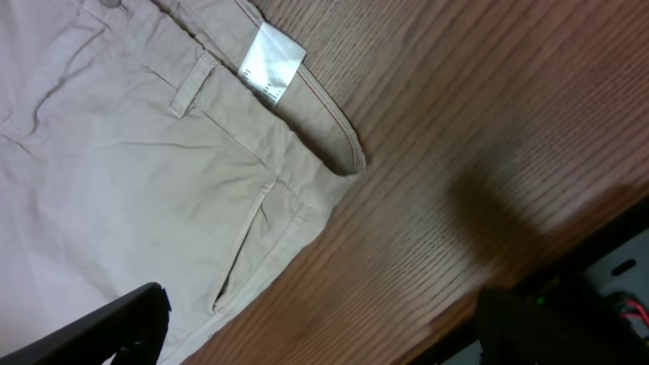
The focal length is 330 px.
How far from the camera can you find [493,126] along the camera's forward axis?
0.232 m

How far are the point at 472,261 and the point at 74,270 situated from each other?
0.396 metres

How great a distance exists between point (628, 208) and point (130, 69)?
1.286 ft

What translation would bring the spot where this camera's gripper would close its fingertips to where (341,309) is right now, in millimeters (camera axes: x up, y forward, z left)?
(-84, 209, -18)

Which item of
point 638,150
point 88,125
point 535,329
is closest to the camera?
point 535,329

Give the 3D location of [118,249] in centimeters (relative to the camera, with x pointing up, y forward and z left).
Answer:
(-6.9, 32.8, 20.4)

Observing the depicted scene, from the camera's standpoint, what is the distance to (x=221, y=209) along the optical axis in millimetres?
292

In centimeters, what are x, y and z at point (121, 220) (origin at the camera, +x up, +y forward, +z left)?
(-3.8, 31.5, 19.3)

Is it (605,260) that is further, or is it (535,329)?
(605,260)

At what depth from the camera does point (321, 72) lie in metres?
0.241

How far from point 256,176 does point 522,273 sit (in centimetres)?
22.2

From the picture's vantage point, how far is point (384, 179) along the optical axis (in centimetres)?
25.8

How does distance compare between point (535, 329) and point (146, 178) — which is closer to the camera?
point (535, 329)

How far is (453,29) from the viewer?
0.713ft

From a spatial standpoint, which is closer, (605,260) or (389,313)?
(605,260)

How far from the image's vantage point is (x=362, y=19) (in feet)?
0.739

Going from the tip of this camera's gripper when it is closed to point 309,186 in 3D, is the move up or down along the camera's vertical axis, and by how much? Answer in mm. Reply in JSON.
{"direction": "up", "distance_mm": 31}

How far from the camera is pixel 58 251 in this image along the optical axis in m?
0.343

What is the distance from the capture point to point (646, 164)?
22.2 cm

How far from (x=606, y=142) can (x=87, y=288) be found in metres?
0.488

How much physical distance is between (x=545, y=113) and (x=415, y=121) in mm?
86

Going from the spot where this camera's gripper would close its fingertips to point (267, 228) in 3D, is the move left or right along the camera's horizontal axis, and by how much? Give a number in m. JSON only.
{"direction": "left", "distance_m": 0.047}

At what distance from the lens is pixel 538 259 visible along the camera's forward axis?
244mm

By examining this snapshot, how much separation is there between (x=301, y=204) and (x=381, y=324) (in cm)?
13.6

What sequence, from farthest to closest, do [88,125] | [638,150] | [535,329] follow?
[88,125] → [638,150] → [535,329]

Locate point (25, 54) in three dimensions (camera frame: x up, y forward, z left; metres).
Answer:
(0.108, 0.277, 0.251)

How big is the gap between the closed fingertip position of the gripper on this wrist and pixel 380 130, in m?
0.174
